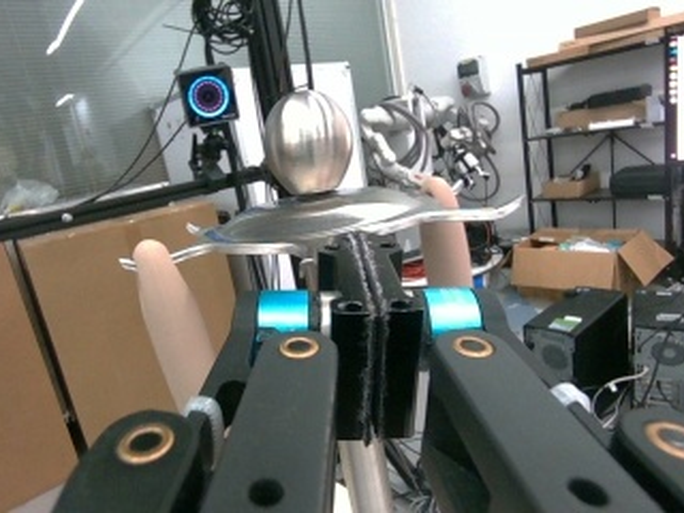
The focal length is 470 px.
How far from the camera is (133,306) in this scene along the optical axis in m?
1.750

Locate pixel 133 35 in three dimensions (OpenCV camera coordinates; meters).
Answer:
(-1.058, -1.123, 2.271)

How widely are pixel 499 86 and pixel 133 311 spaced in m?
2.586

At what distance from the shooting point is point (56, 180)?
2.071 m

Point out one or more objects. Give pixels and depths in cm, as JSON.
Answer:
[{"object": "egg-shaped knob", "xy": [308, 137], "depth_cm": 15.6}]

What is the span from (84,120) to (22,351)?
1.168 m

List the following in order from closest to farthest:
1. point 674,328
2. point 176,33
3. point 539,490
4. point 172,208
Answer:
point 539,490, point 674,328, point 172,208, point 176,33

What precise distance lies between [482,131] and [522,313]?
130.5 centimetres

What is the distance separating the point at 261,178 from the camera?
1.303m

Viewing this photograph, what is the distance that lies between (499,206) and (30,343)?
8.931 ft

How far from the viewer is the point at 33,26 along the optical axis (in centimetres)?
197.1

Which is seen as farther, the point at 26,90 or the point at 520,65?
the point at 520,65

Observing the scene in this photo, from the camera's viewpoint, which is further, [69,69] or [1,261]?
[69,69]

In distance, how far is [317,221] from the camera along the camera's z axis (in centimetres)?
15.0

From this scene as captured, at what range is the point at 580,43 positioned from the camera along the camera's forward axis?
2.578 meters

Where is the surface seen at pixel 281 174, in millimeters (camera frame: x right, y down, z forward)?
(-22, -29, 162)

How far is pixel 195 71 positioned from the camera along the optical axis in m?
1.049

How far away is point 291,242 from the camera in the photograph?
147 millimetres
